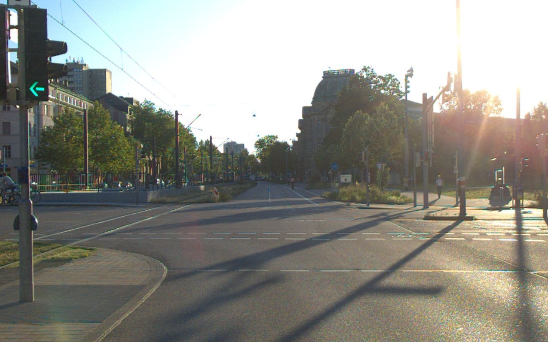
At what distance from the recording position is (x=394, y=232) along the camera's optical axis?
1976cm

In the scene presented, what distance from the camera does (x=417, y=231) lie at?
20.5m

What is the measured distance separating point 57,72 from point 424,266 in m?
7.11

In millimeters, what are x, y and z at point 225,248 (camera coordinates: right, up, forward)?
(-1088, -1656, 15624)

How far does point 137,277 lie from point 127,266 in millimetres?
1344

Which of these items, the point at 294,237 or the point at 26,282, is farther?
the point at 294,237

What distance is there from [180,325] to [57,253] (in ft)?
27.7

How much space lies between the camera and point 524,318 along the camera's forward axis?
7710 millimetres

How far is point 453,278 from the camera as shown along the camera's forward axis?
10927mm

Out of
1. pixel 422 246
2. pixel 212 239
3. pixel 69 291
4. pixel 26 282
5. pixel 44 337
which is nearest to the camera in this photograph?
pixel 44 337

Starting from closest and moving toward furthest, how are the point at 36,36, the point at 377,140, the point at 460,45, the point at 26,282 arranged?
1. the point at 36,36
2. the point at 26,282
3. the point at 460,45
4. the point at 377,140

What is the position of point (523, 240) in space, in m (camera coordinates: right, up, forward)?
(6.38, -1.70, 17.57)

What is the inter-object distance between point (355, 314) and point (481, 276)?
401 cm

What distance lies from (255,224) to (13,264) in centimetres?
1118

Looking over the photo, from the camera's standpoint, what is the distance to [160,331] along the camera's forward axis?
7181 mm

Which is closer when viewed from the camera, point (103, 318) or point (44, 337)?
point (44, 337)

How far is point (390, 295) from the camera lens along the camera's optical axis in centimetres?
921

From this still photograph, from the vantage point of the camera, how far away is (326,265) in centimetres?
1248

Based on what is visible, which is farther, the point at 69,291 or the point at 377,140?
the point at 377,140

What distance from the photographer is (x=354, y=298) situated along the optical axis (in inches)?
354

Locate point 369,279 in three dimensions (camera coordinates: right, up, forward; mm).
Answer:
(1490, -1606, 10742)

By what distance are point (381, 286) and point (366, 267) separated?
7.24 ft

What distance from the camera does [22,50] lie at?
867 centimetres
